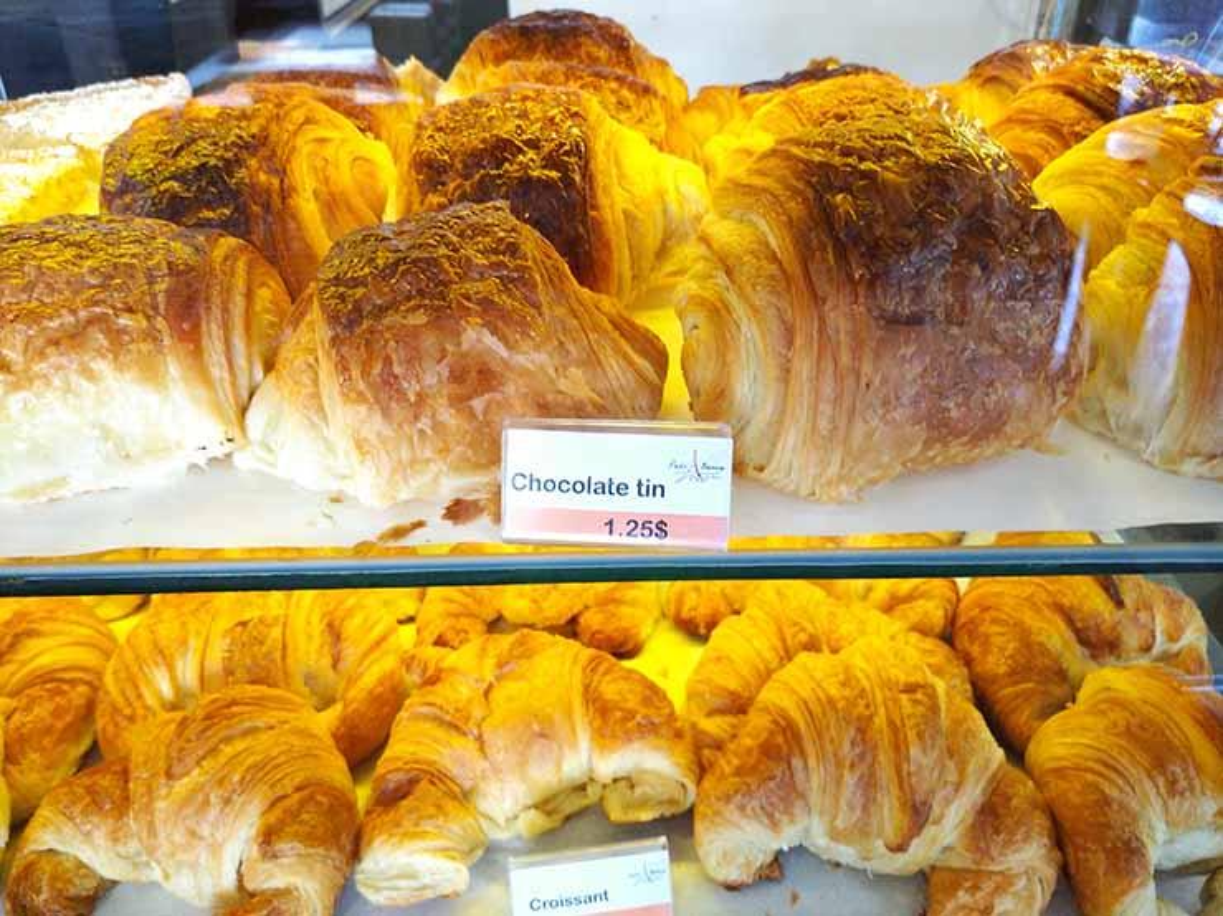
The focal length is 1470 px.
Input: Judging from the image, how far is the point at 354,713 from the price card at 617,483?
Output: 0.146 metres
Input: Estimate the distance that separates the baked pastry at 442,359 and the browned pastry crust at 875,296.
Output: 0.099 metres
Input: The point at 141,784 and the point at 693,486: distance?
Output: 0.181 metres
